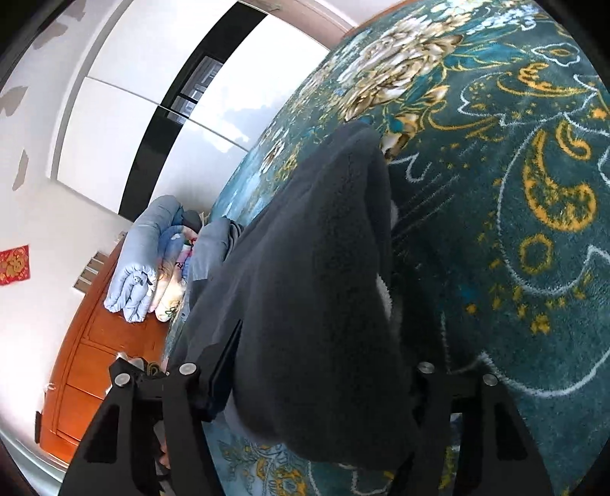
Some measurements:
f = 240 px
Q: Is the spot at x=222, y=197 or the spot at x=206, y=386 the nearer one? Use a full sentence.
A: For the spot at x=222, y=197 versus the spot at x=206, y=386, closer to the camera is the spot at x=206, y=386.
Q: Checking: how far is the spot at x=398, y=399 from my camera right now? Round it. Use a full sentence.
A: The image puts the spot at x=398, y=399 at a depth of 6 cm.
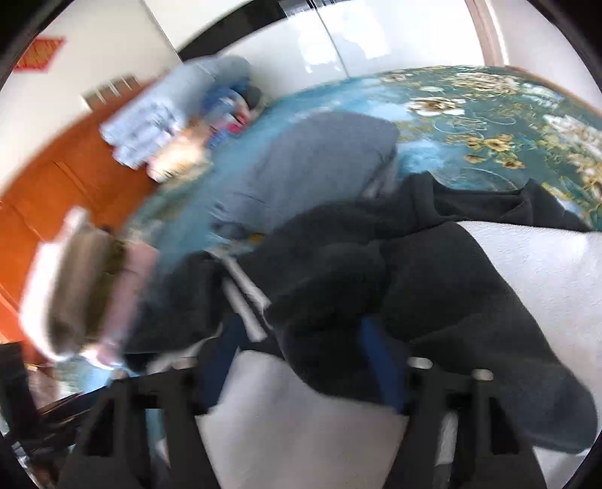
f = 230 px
Q: Is the spot at x=327, y=67 or the spot at x=355, y=406 the nearer one? Use a full sentence.
A: For the spot at x=327, y=67 versus the spot at x=355, y=406, closer to the camera is the spot at x=355, y=406.
Q: Checking: how far is the spot at x=274, y=255 from my camera right now? Round it. Use a full sentence.
A: The image puts the spot at x=274, y=255 at a depth of 20 cm.
